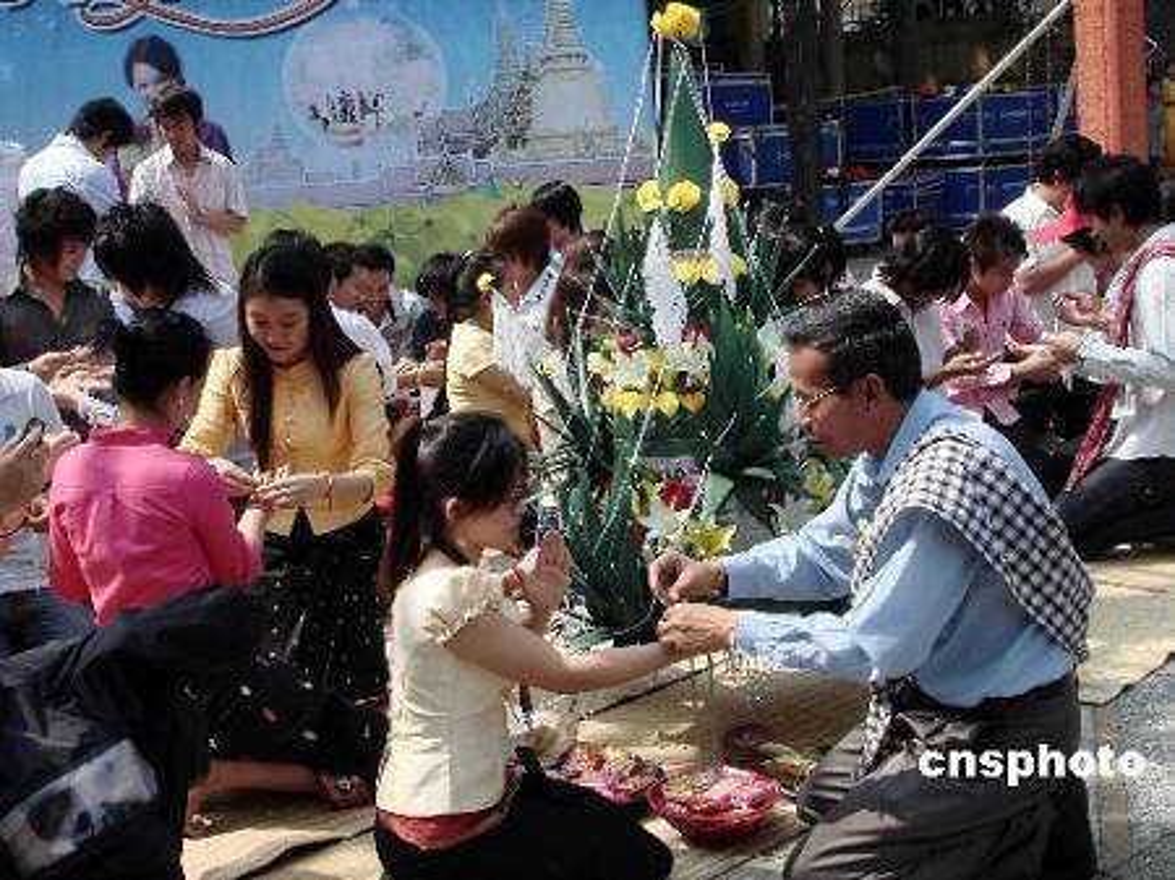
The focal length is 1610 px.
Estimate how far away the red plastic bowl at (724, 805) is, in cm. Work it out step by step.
Edge pixels: (657, 815), (781, 787)
Actual size ~ 29.7 cm
Size in the image = sqrt((781 - 657)**2 + (815 - 787)**2) = 127 px
Depth = focal length * actual size / size in the image = 1610 * 29.7 / 127 = 376.5 cm
